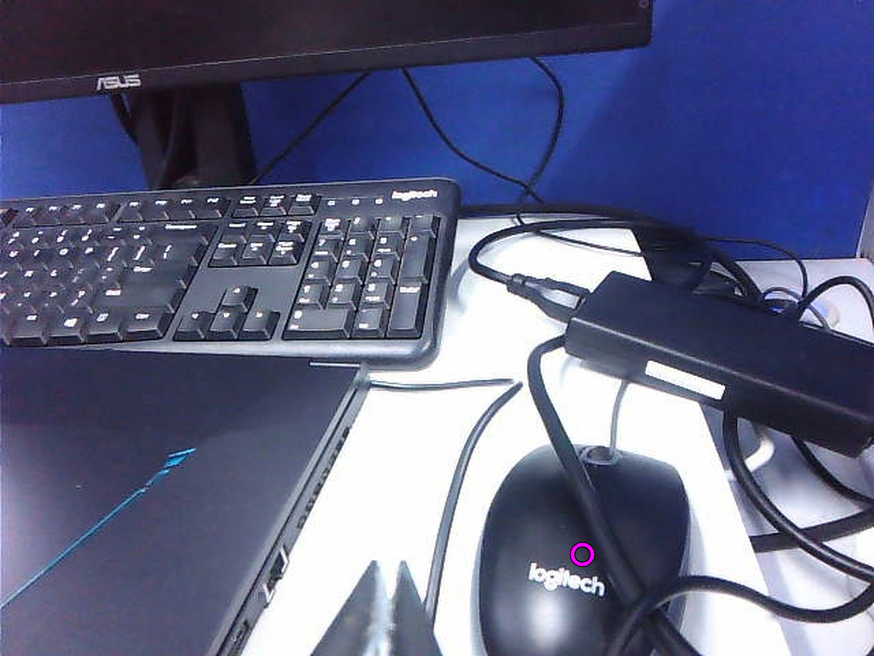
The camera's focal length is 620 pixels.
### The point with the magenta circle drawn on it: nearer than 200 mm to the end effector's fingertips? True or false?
true

